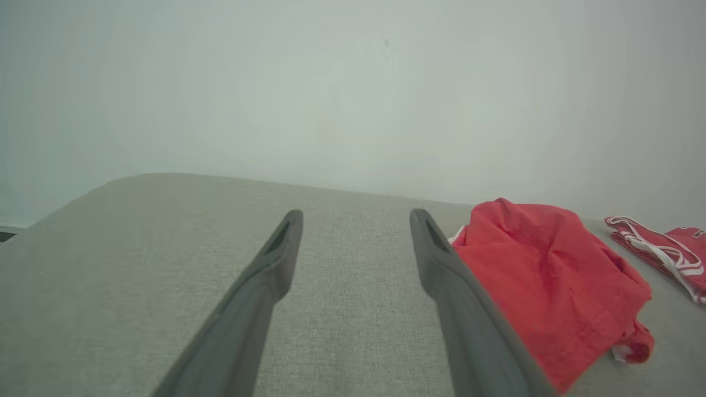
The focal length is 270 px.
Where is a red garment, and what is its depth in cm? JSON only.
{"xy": [567, 290], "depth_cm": 19.7}
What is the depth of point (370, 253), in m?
0.298
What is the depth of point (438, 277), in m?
0.082
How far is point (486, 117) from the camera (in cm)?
56.1
